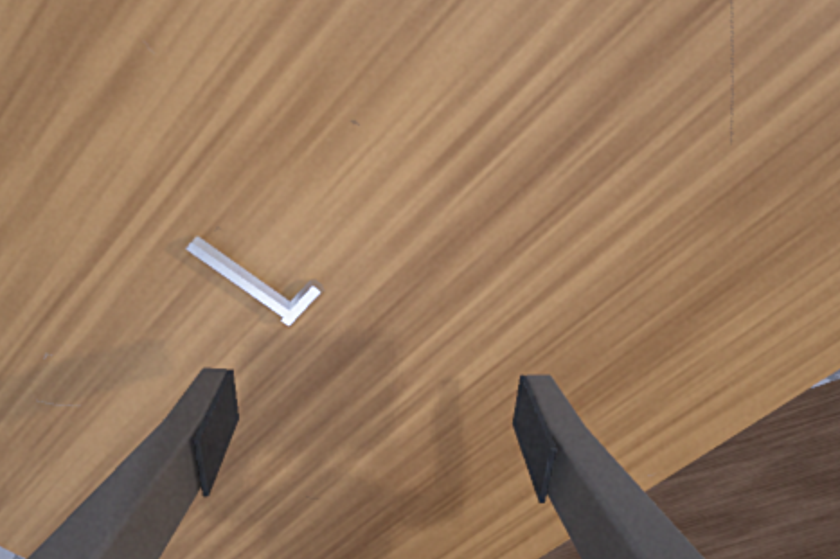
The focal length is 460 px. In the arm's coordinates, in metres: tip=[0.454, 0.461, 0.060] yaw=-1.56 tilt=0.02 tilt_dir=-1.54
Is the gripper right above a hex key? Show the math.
Hex key: at (256, 284)
Where the gripper would land: (376, 274)
Error right in the picture ≈ -0.046 m
Error up in the picture ≈ -0.004 m
Picture right, in the arm's axes = (cos(yaw), sin(yaw)) = (cos(-1.56), sin(-1.56)) = (0.011, -1.000)
Picture up, in the arm's axes = (-sin(yaw), cos(yaw)) = (1.000, 0.011)
Move = error right × picture right + error up × picture up = -0.046 × (0.011, -1.000) + (-0.004) × (1.000, 0.011) = (-0.005, 0.046) m
New position = tip + move = (0.454, 0.461) + (-0.005, 0.046) = (0.449, 0.507) m
Length of the move = √((-0.005)² + 0.046²) = 0.046 m
Lined up (within 0.02 m)? 0.046 ≥ 0.02, so no
